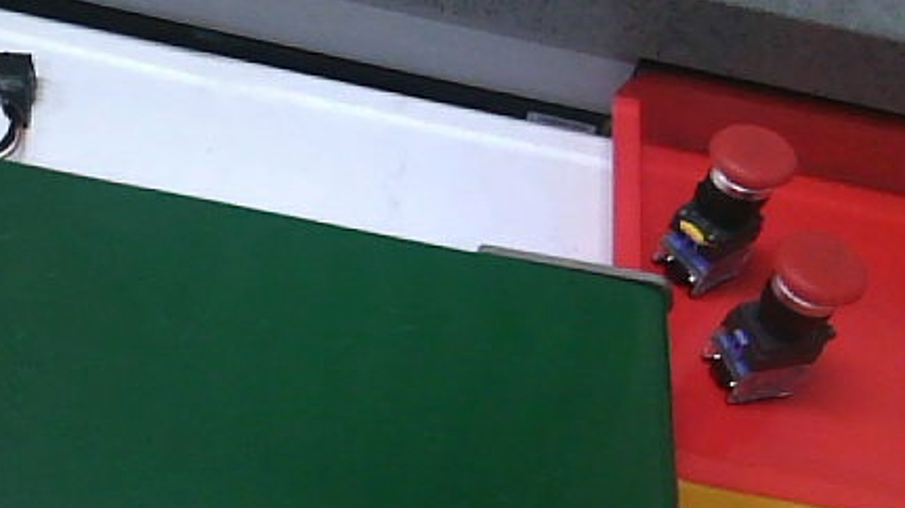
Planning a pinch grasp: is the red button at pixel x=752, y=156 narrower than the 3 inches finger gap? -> yes
